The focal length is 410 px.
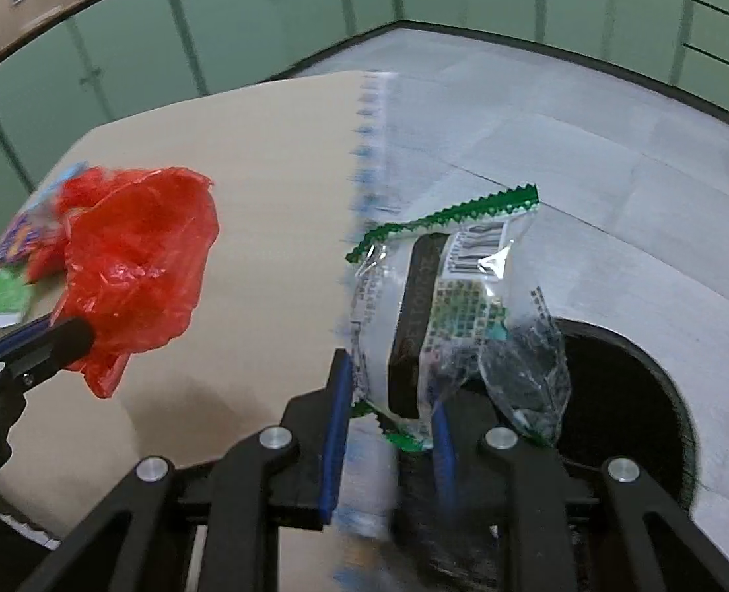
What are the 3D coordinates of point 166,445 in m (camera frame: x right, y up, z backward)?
(-0.120, -0.092, -0.212)

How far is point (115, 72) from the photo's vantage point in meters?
1.191

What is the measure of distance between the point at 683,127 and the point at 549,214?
0.926m

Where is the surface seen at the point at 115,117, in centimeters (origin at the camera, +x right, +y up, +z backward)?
(-103.3, 69.7, -130.0)

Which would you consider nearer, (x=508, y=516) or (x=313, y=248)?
(x=508, y=516)

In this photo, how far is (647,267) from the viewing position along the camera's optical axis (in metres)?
0.808

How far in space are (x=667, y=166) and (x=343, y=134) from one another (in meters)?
1.238

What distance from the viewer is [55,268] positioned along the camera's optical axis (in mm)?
310

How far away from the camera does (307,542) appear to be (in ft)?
0.576

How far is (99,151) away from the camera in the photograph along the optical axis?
1.615ft

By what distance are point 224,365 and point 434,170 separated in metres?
1.035

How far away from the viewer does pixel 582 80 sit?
1.432m

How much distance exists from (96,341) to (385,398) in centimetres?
12.6

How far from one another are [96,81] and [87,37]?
0.192m

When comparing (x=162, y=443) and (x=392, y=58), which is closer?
(x=162, y=443)

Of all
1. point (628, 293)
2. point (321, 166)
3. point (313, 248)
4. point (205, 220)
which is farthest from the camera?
point (628, 293)

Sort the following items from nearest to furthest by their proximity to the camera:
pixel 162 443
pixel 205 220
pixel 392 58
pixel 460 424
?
1. pixel 460 424
2. pixel 205 220
3. pixel 162 443
4. pixel 392 58

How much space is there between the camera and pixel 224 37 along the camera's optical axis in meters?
1.440

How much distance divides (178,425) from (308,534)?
0.102 m

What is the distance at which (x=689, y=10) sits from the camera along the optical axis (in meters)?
0.932

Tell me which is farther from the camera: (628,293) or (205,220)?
(628,293)

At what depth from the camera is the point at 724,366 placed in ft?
2.008

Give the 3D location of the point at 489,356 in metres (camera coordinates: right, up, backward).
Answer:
(0.028, -0.014, -0.087)
